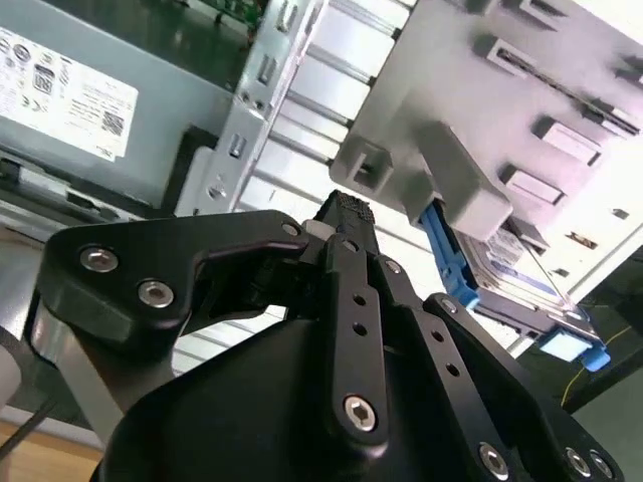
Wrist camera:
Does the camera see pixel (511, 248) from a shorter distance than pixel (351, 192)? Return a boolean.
True

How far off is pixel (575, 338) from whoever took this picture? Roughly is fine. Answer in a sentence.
Seen from the camera, pixel (575, 338) lies at a depth of 26 cm.

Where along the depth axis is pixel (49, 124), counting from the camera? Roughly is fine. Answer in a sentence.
The z-distance from the camera to pixel (49, 124) is 20 cm.

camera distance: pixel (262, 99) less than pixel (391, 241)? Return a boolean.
True

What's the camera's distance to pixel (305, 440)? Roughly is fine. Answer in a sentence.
Pixel (305, 440) has a depth from the camera of 6 cm.

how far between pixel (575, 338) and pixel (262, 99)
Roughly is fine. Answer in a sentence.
The straight-line distance between pixel (575, 338) and pixel (262, 99) is 24 cm.

